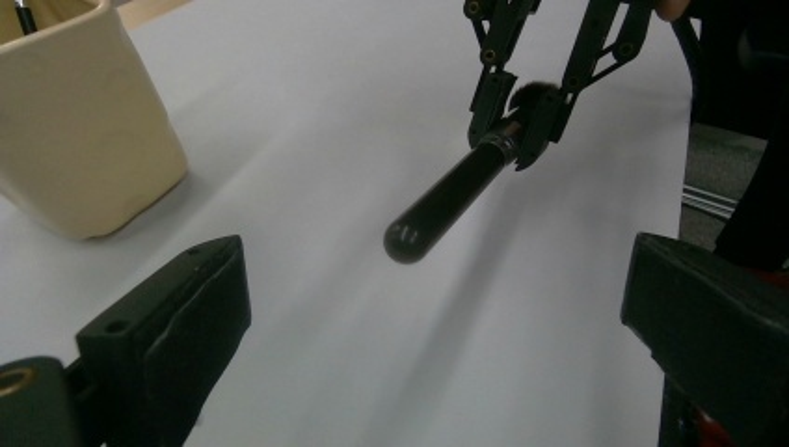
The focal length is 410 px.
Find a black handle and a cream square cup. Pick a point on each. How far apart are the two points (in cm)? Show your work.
Black handle: pixel (425, 220), depth ≈ 14.1 cm
Cream square cup: pixel (92, 153), depth ≈ 19.8 cm
Gap across the image ≈ 16.4 cm
Depth gap = 19.8 − 14.1 = 5.7 cm
Distance = √(gap across the image² + depth gap²) = √(16.4² + 5.7²) = 17.4 cm
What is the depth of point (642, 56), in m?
0.391
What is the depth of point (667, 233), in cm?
25.1
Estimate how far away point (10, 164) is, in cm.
17.8
